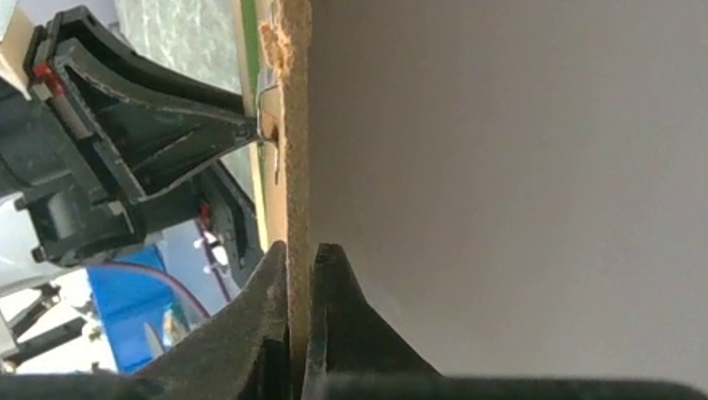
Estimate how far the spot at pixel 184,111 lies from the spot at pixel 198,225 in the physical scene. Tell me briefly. I get 364 mm.
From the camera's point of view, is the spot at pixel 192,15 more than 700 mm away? nope
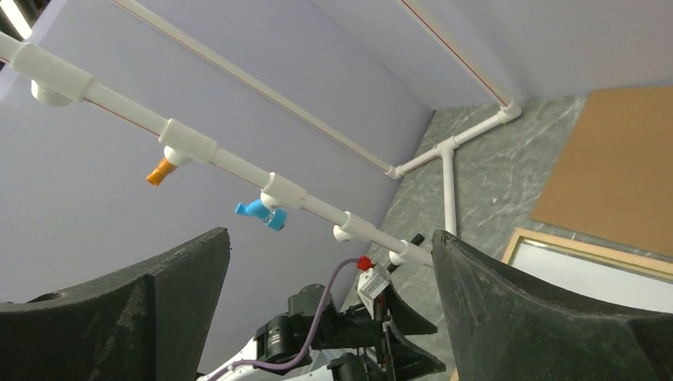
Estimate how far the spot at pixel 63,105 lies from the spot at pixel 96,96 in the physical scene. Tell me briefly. I get 45 mm.
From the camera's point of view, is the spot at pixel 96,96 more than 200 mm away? yep
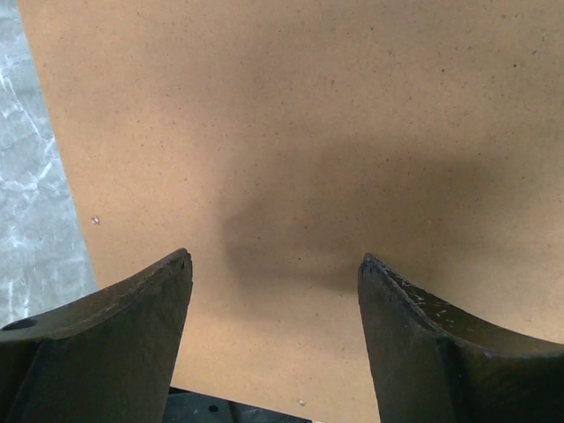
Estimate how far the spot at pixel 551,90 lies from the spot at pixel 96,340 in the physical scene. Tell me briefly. I get 149 mm.
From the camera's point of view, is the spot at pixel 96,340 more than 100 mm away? nope
